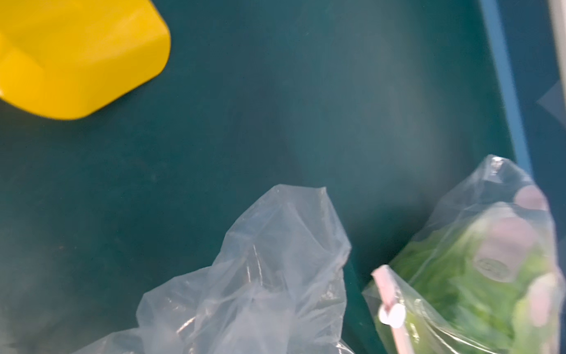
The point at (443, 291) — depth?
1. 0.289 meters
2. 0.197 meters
2. 0.197 meters
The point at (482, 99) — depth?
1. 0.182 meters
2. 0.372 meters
2. 0.372 meters
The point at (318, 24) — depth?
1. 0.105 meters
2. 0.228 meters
2. 0.228 meters
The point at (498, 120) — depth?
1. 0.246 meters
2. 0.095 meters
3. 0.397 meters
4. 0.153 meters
3. 0.397 meters
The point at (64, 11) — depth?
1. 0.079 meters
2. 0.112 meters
2. 0.112 meters
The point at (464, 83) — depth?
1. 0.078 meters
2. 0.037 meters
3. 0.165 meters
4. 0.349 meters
4. 0.349 meters
